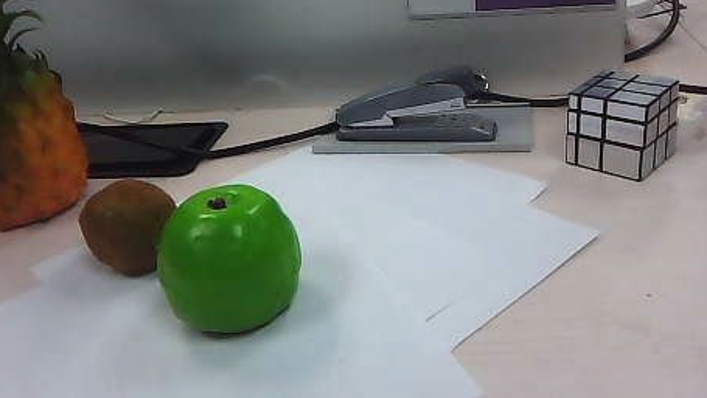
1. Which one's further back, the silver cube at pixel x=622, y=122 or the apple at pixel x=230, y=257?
silver cube
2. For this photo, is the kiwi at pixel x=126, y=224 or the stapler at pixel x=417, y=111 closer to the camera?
kiwi
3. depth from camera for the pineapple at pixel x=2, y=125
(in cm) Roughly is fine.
50
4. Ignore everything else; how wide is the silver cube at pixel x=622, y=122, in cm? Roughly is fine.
8
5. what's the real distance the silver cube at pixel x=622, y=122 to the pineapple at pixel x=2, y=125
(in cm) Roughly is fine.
43
